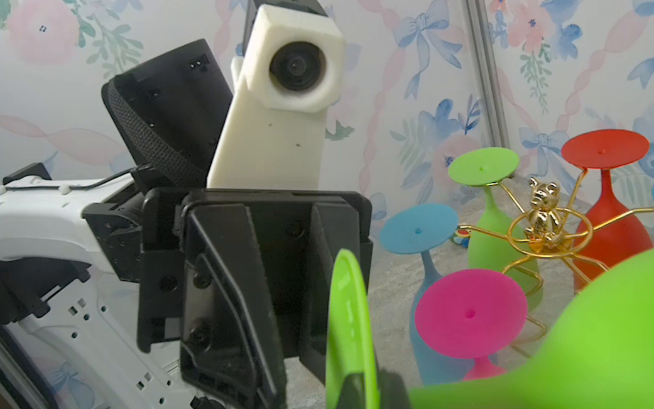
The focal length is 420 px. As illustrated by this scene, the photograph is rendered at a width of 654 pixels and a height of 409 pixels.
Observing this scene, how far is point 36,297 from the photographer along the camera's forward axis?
0.452 m

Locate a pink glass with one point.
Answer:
[472,314]

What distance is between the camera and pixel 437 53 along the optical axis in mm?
860

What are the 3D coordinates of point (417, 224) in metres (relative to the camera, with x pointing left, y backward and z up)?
(-0.086, -0.394, -0.017)

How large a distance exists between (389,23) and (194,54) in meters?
0.648

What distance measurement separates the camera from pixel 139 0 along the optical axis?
25.14 inches

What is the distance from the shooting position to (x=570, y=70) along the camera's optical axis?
71.2cm

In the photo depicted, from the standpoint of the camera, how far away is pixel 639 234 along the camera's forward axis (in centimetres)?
39.5

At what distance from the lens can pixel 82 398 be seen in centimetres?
83.3

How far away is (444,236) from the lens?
0.364 meters

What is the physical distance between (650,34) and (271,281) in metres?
0.680

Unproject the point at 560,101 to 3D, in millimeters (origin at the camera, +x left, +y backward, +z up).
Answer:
(-460, -767, 189)

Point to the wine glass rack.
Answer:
(539, 237)

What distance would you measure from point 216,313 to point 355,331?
0.270ft

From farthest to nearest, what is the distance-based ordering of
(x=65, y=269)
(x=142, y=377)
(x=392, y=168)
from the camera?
(x=392, y=168) > (x=142, y=377) > (x=65, y=269)

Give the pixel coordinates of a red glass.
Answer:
(608, 198)

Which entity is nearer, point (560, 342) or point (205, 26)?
point (560, 342)

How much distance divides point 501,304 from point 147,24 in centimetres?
62.8

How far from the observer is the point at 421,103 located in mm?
882

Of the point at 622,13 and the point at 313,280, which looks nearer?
the point at 313,280
